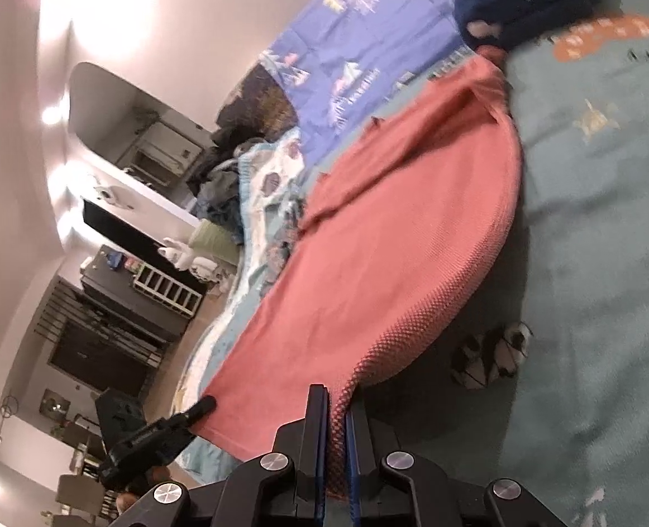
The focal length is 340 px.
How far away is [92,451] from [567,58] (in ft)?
17.990

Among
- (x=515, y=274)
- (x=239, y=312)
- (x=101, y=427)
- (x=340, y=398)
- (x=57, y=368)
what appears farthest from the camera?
(x=57, y=368)

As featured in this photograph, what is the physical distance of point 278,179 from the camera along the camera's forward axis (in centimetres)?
130.6

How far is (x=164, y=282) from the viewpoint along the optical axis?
4120 millimetres

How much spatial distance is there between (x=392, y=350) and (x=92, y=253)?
5.027 metres

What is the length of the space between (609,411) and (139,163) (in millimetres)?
4302

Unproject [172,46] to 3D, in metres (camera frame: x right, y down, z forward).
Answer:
(-0.828, -1.225, 1.489)

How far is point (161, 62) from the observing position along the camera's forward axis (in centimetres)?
159.7

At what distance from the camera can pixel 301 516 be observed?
0.196 feet

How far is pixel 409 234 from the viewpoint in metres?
0.277

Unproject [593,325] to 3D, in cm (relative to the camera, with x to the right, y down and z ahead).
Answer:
(12.3, 2.4, 12.1)

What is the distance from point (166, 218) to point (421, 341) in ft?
10.950

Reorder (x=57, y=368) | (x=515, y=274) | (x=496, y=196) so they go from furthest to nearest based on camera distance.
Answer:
1. (x=57, y=368)
2. (x=496, y=196)
3. (x=515, y=274)

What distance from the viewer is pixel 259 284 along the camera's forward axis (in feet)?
3.478

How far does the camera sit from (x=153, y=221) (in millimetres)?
3146

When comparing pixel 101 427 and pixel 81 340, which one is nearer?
pixel 101 427

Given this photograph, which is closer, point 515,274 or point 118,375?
point 515,274

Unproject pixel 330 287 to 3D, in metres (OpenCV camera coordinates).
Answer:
(0.006, 0.024, 0.343)

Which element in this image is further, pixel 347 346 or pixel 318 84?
pixel 318 84

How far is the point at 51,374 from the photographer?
3778mm

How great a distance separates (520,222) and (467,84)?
0.570 ft

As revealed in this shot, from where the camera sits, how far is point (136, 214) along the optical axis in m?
3.120

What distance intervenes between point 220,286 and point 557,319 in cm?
356.8
